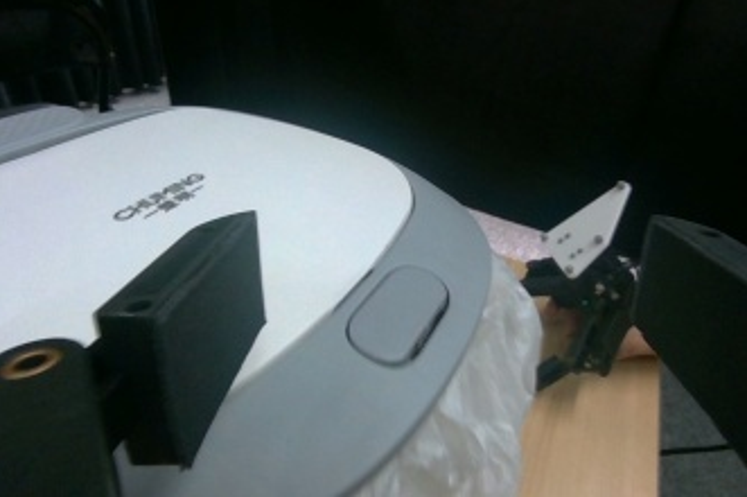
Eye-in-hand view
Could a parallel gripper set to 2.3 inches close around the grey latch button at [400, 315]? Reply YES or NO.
YES

